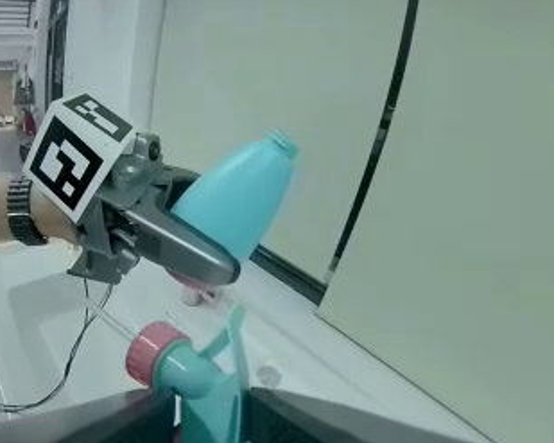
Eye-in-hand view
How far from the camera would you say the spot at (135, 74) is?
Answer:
Somewhere near 181.4 cm.
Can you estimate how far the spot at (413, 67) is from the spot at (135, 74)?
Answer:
Estimated: 188.3 cm.
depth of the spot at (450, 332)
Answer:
Approximately 98.1 cm.
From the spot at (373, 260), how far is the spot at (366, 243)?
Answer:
They're about 8.2 cm apart.
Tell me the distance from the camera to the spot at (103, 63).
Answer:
205.8 cm, roughly.
